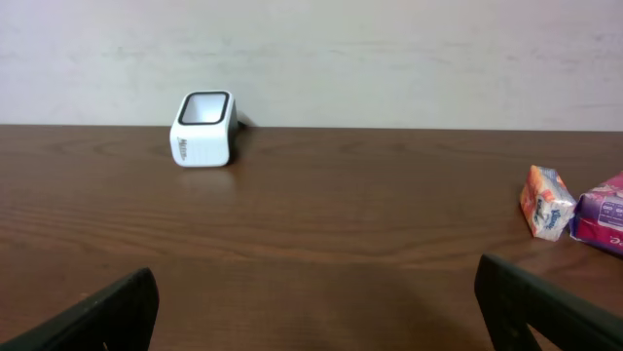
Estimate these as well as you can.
Is the gap between the camera and the surface at (411, 98) smaller than 40 centimeters? (yes/no) Answer: No
Is the gap between the camera and the surface at (496, 169) smaller than 27 centimeters? (yes/no) Answer: No
Is the gap between the camera and the red-pink pack at (603, 219) smaller than 69 centimeters? (yes/no) Answer: Yes
